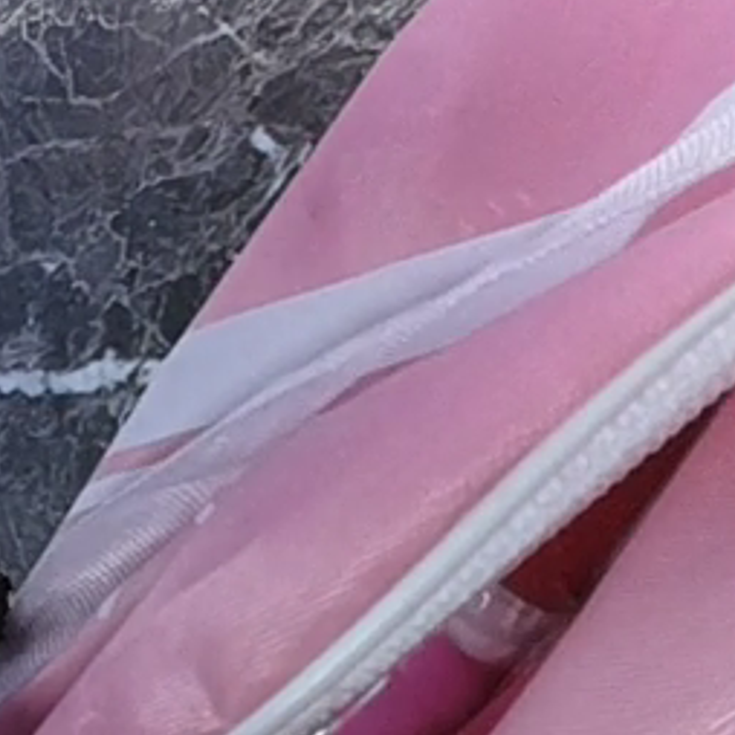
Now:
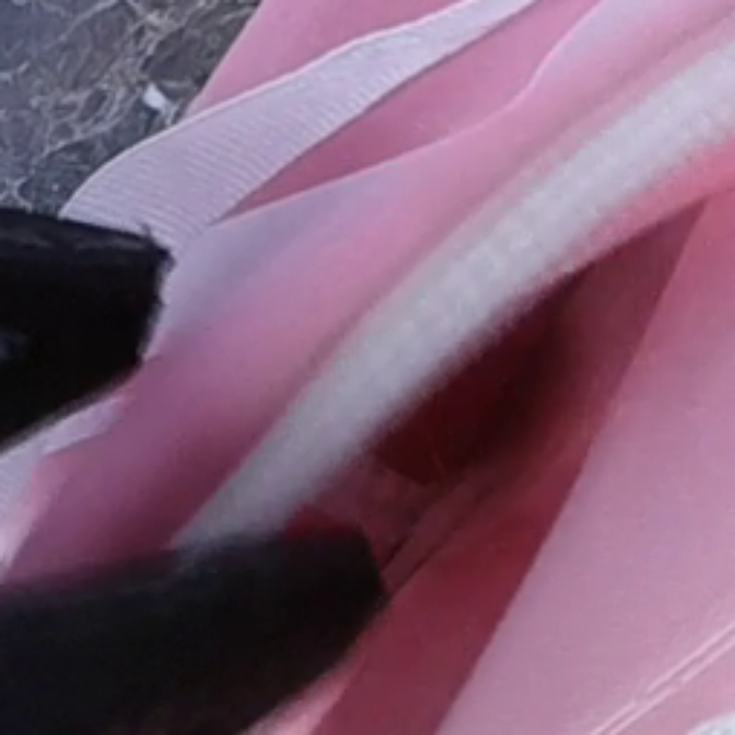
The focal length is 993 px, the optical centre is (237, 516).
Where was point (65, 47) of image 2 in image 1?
[161, 79]
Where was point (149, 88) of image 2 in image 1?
[256, 129]
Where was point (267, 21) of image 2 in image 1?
[396, 78]
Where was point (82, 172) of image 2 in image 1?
[182, 211]
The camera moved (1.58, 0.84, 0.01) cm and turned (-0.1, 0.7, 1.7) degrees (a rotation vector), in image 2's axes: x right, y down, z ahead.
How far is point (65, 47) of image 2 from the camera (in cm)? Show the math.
Match in image 1: (161, 79)
Lens distortion: too large to triangulate
Estimated depth ≈ 19.1 cm
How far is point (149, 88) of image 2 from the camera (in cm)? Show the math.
Match in image 1: (256, 129)
Lens distortion: too large to triangulate
Estimated depth ≈ 17.2 cm
